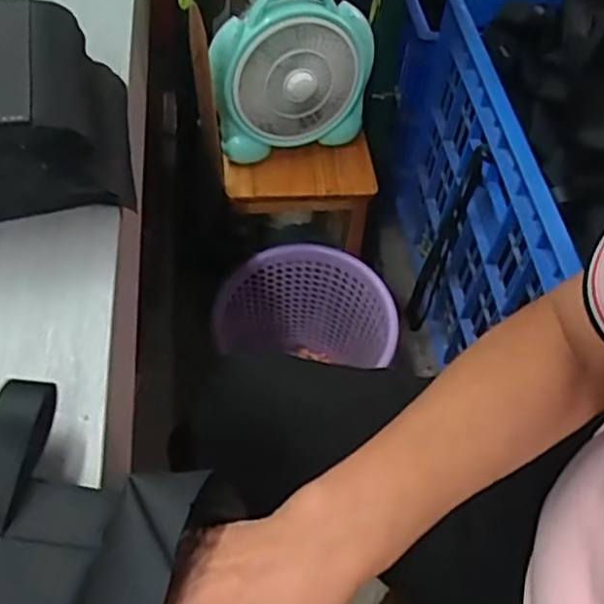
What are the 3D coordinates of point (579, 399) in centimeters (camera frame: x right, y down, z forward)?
(15.9, 5.5, 39.4)

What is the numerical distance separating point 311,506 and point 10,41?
432 millimetres

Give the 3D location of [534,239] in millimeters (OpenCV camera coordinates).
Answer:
(273, -75, 790)

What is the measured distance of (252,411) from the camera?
597mm

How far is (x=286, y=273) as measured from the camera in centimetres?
108.9

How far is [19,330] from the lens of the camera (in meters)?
0.465

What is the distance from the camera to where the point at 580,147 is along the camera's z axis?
2.518ft

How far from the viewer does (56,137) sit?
45.7 cm

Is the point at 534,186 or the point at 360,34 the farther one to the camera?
the point at 360,34

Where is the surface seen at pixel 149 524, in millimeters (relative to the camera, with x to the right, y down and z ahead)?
(-73, 105, 336)

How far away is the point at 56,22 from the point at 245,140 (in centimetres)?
44.0

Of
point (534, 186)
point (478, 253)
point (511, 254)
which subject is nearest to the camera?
point (534, 186)

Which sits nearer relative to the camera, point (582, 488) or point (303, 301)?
point (582, 488)

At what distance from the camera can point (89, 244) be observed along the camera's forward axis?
0.515 meters

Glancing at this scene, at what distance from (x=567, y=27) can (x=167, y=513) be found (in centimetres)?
79.8

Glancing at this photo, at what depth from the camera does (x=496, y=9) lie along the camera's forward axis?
0.983m

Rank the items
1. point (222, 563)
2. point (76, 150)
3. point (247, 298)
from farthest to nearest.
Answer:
point (247, 298) → point (76, 150) → point (222, 563)

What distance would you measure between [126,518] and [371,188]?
0.693 meters

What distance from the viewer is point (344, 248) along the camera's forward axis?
1084mm

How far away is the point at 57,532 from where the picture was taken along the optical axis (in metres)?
0.367

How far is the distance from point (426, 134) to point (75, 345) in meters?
0.863

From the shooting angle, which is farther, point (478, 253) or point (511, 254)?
point (478, 253)

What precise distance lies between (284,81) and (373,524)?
26.60 inches
